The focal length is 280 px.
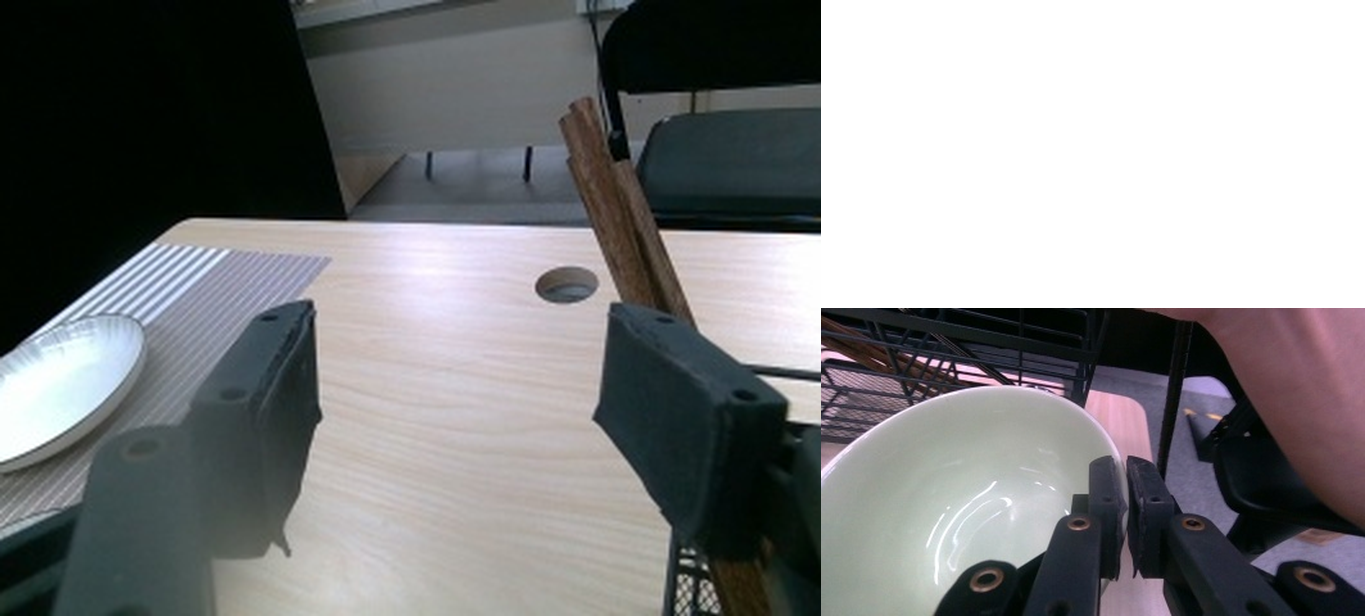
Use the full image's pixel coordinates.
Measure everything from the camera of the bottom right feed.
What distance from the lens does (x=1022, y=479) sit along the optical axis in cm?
17.6

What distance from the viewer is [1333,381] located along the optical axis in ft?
0.46

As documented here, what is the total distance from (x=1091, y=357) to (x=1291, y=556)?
1.19 metres

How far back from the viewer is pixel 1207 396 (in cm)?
153.9

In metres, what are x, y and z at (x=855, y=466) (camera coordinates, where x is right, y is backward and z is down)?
(-0.096, -0.111, 0.002)

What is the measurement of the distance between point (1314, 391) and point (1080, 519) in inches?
5.81

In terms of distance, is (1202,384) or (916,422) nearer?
(916,422)

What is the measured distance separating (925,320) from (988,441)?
67mm

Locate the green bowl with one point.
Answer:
(949, 500)

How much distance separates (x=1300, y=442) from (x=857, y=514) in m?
0.24

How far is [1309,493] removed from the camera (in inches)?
9.83

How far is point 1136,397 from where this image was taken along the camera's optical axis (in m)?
1.36

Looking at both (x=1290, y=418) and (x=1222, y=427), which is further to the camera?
(x=1222, y=427)

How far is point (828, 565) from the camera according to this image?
9.5 cm

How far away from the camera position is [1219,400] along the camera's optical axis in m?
1.54

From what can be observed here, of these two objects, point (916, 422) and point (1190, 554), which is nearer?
point (1190, 554)

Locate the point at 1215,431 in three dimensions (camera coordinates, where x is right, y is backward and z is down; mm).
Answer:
(554, -1260, -136)

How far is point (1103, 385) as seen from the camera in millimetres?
1362
